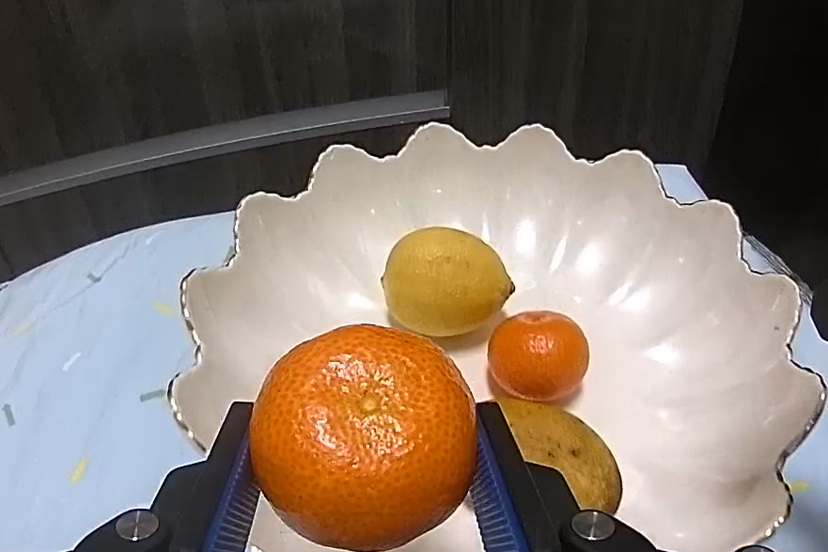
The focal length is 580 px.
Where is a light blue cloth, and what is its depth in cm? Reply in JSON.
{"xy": [41, 410], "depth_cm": 27.8}
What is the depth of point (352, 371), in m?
0.10
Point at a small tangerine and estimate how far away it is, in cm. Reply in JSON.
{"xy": [537, 353], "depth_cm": 24.1}
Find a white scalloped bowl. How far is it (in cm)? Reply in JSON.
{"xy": [691, 307], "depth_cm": 27.0}
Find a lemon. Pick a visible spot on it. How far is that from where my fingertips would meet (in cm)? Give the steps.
Where the fingertips would meet: at (360, 420), depth ≈ 13.1 cm
Lemon: at (445, 281), depth ≈ 26.5 cm
Forward = object depth - fingertip depth = 26.5 - 13.1 = 13.4 cm
Right of the fingertips ≈ 3.9 cm
Down from the fingertips ≈ -2.9 cm
Distance = √(forward² + right² + down²) = √(13.4² + 3.9² + (-2.9)²) = 14.3 cm
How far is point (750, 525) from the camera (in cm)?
15.0
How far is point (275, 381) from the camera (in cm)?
10.1
